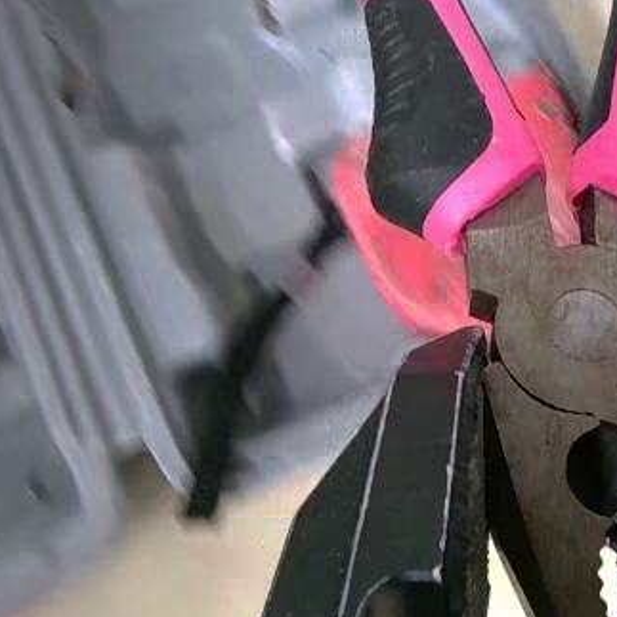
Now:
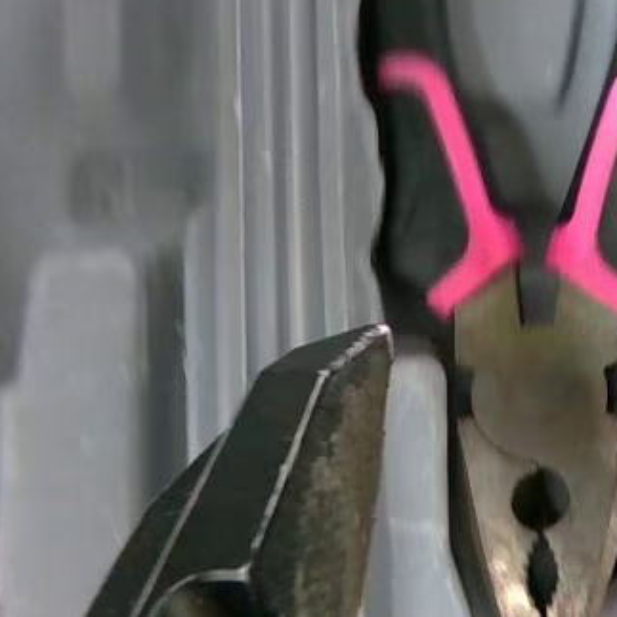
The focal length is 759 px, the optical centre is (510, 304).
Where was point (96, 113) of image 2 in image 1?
out of view
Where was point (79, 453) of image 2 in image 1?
out of view
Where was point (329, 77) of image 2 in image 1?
out of view
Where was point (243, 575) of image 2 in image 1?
on the gripper
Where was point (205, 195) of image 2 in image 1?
out of view
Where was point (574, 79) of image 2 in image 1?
out of view
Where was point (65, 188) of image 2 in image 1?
out of view
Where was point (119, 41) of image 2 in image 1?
out of view
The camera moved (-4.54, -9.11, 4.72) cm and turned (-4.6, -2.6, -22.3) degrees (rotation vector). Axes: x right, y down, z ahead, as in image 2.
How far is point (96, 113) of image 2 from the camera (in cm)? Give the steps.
In image 1: out of view, so can't triangulate
Depth ≈ 12.7 cm
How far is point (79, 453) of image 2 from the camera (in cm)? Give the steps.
In image 1: out of view, so can't triangulate
Depth ≈ 11.8 cm
